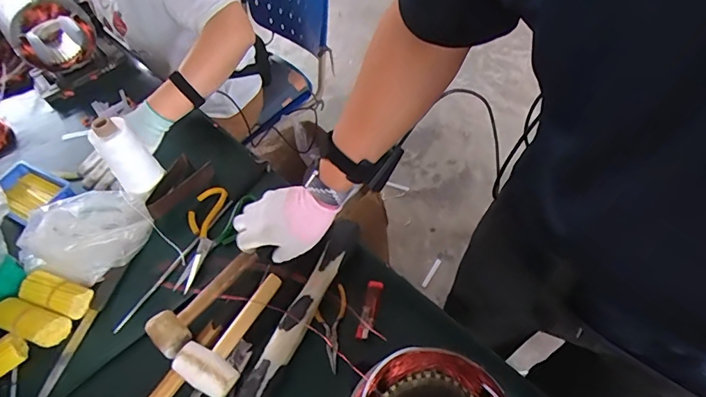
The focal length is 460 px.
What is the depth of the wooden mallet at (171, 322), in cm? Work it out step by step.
Opposite edges: (255, 254), (166, 357)
Real size across the view ≈ 19.6 cm
Apparent size = √((255 − 166)² + (357 − 254)²) = 136 px
Depth = focal length × real size ÷ apparent size = 460 × 19.6 ÷ 136 = 66.3 cm
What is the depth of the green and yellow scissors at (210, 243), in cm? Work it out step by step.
Opposite edges: (227, 192), (175, 290)
Real size across the view ≈ 18.1 cm
Apparent size = √((227 − 175)² + (290 − 192)²) = 111 px
Depth = focal length × real size ÷ apparent size = 460 × 18.1 ÷ 111 = 75.0 cm
